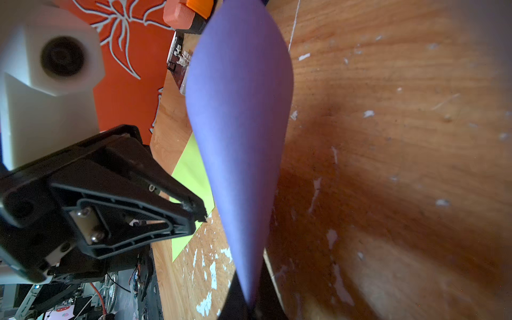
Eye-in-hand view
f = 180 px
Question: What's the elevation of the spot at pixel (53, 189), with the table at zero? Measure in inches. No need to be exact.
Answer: 5

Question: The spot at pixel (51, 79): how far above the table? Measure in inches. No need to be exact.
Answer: 5

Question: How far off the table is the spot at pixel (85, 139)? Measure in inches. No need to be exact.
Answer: 5

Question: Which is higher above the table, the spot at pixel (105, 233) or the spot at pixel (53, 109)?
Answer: spot at pixel (53, 109)

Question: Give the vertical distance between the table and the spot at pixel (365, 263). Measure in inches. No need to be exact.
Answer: 0

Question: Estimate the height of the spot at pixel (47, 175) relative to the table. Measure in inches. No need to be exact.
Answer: 5

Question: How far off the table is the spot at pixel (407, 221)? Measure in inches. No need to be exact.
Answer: 0

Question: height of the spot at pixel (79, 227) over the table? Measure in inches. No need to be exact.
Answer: 4

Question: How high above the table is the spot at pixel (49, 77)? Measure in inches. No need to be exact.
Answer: 5

